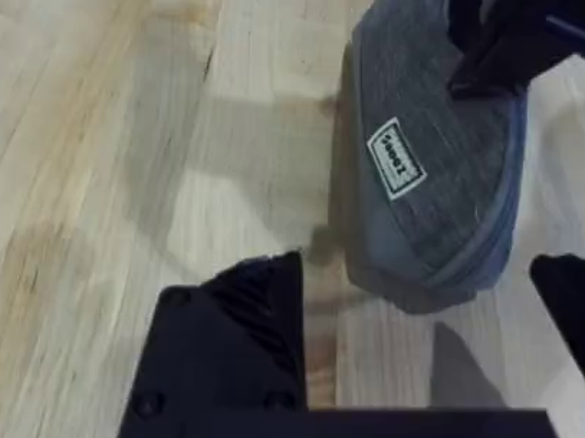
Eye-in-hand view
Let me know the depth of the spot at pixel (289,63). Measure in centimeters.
35.8 cm
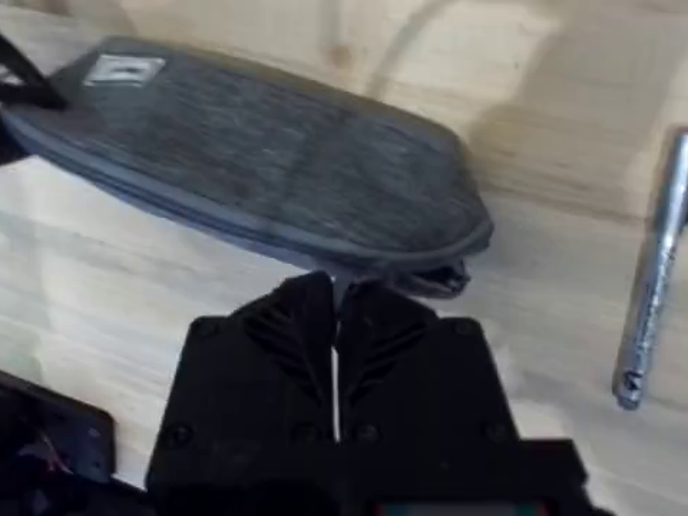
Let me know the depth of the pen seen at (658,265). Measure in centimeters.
24.7 cm
